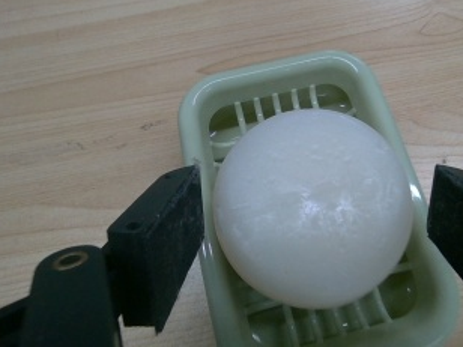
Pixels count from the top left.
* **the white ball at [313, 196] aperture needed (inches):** 2
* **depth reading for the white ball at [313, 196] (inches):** 4
